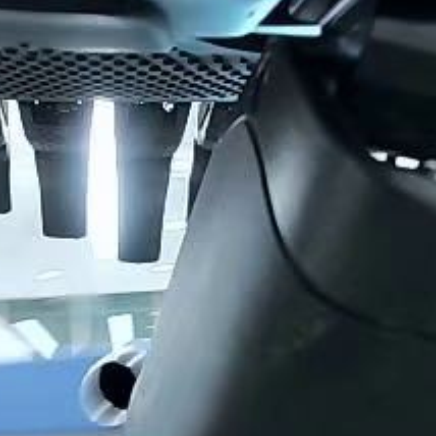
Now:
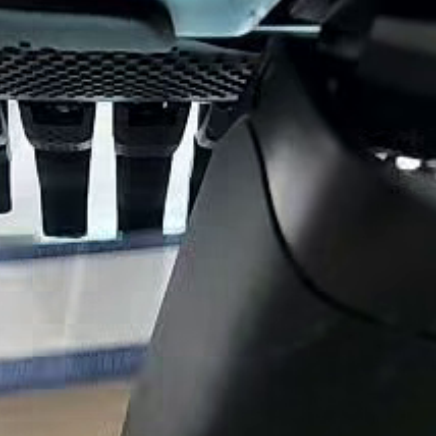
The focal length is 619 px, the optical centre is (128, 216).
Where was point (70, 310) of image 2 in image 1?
hidden
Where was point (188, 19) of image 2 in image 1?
on the gripper
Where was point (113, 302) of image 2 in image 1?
out of view
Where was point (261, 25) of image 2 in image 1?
on the gripper
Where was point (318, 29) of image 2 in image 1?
on the gripper
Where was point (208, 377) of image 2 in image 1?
on the gripper
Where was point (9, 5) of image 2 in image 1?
on the gripper
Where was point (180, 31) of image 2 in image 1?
on the gripper
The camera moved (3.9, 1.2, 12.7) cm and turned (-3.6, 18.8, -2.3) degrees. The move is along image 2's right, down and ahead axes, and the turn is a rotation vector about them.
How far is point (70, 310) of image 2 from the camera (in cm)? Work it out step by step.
Same point in image 1: hidden, so can't triangulate
Depth by eye ≈ 13.8 cm
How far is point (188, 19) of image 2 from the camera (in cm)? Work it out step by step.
Same point in image 1: it moves with the camera, so can't triangulate
Depth by eye ≈ 6.3 cm
